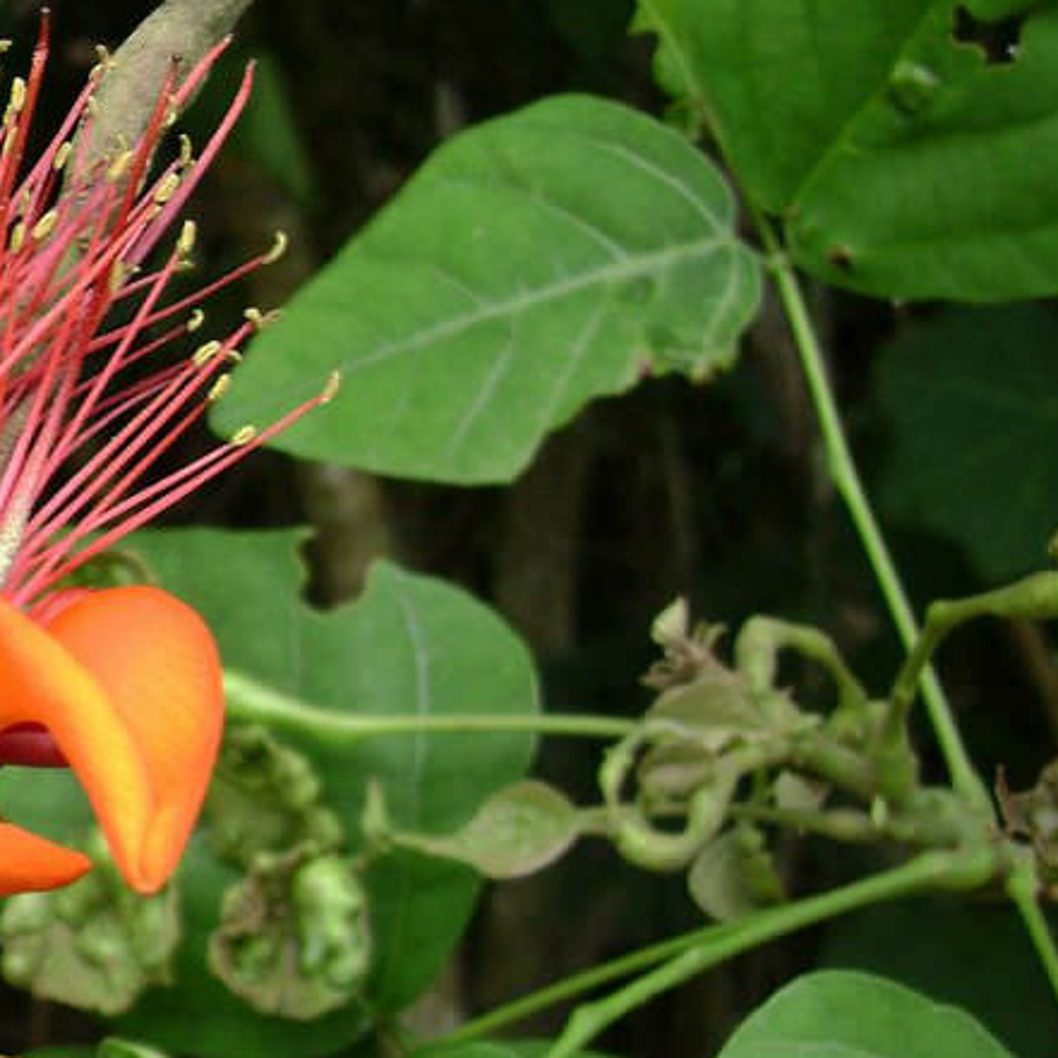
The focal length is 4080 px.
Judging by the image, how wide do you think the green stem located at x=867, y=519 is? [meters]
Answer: 0.002 meters.
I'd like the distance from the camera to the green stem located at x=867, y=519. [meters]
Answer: 0.440 meters.
